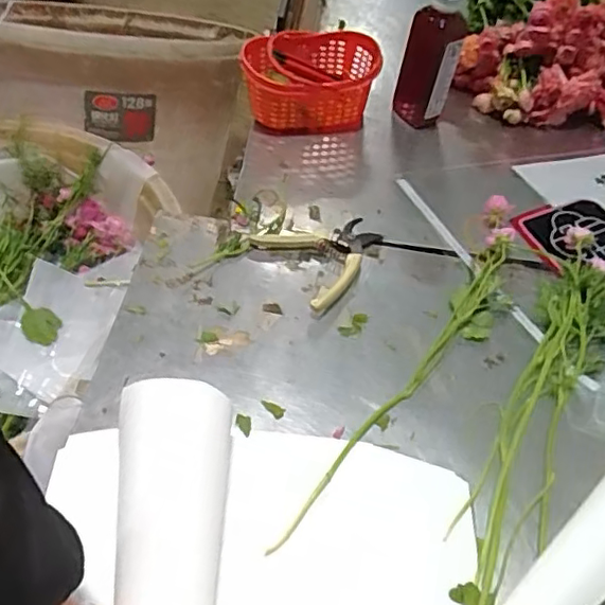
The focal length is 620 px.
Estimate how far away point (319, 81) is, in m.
0.874
